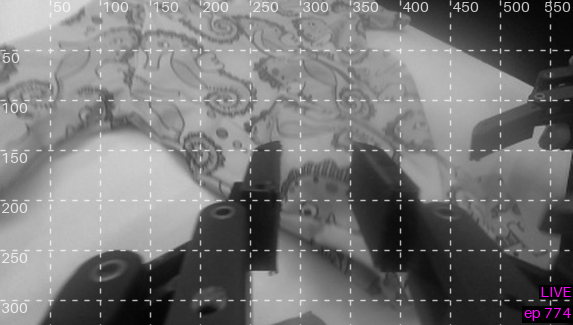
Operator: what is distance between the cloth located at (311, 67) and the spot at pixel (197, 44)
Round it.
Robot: roughly 10 centimetres
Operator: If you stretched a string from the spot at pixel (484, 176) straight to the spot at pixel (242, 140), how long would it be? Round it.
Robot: Roughly 20 centimetres.
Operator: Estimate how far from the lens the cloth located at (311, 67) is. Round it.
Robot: It's roughly 26 centimetres from the lens.
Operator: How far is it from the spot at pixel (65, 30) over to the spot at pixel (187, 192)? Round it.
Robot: Roughly 19 centimetres in a straight line.
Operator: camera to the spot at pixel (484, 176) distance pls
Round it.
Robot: Somewhere near 24 centimetres.
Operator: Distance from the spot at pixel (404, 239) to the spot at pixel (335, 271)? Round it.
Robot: The distance is about 9 centimetres.
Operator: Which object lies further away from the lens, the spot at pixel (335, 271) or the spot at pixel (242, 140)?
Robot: The spot at pixel (242, 140), it's more distant.
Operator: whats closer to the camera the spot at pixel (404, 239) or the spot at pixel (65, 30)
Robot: Going with the spot at pixel (404, 239).
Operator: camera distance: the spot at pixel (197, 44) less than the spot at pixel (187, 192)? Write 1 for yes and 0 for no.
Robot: 0
